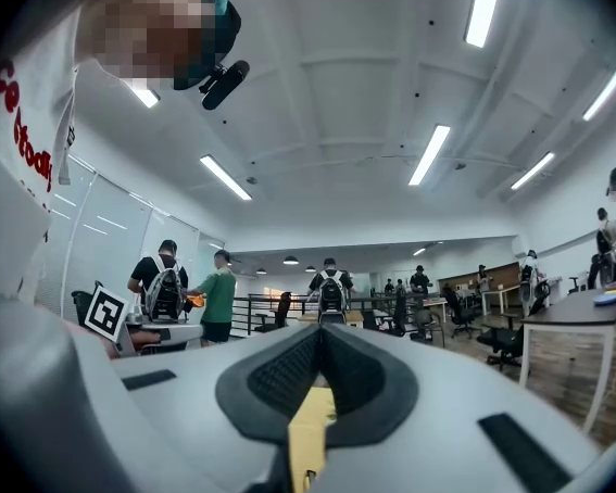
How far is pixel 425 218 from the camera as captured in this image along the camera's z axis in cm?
326.7

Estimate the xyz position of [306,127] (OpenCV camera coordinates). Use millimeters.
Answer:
(-44, -2009, 2407)

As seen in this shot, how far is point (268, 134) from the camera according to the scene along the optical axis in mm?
2518

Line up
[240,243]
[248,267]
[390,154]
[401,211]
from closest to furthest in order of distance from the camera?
[390,154] < [401,211] < [240,243] < [248,267]

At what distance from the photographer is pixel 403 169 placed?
118.95 inches

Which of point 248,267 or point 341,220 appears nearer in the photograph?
point 341,220

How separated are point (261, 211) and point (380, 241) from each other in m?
3.180

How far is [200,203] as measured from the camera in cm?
341.5

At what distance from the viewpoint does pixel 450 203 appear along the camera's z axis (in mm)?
3186

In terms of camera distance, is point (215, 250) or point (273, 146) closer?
point (273, 146)

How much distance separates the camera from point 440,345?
2152 millimetres

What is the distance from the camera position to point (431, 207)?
3.297 meters

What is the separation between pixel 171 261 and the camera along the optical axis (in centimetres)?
135.1

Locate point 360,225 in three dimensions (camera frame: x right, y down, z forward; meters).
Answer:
(1.192, -0.487, 3.614)

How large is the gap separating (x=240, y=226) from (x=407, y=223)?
4.311 m

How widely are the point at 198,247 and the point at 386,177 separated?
4520 millimetres

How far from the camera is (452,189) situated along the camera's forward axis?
10.334 feet

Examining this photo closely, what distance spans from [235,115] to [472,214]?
5497mm

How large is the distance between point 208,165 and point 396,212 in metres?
3.838

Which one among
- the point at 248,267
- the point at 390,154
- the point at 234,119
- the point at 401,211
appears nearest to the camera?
the point at 234,119

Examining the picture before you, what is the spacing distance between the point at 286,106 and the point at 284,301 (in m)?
3.306

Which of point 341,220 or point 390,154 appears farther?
point 341,220

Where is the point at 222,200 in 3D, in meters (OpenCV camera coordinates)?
(-2.281, -1.208, 4.023)
